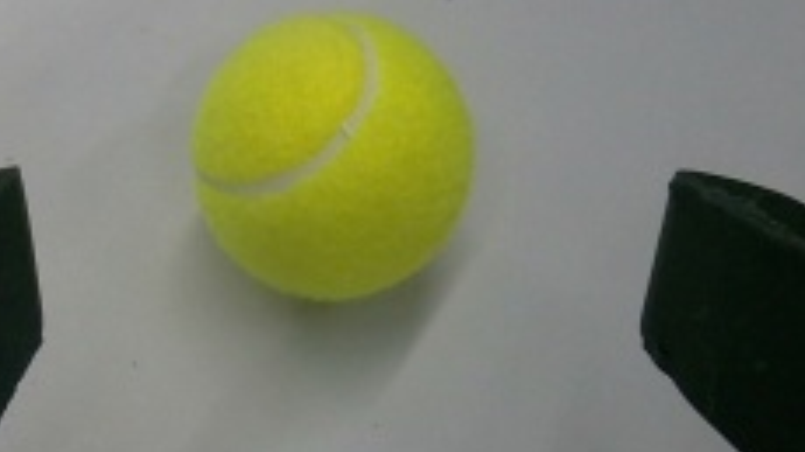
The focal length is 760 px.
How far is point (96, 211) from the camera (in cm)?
20.5
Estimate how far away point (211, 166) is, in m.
0.16
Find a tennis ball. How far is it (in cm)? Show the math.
Location: (334, 141)
Opposite edges: (332, 15), (332, 299)
Size in pixels = 299 - 15 = 284 px
True size: about 6.1 cm
Distance from the camera = focal length * true size / size in pixels = 760 * 6.1 / 284 = 16.3 cm
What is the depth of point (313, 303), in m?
0.20
